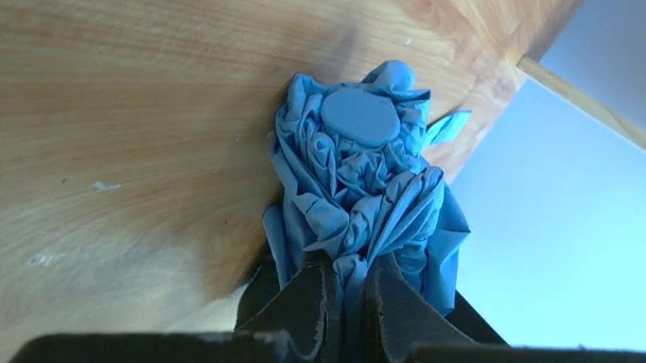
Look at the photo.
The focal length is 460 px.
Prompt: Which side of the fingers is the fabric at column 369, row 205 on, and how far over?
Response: right 0.5 centimetres

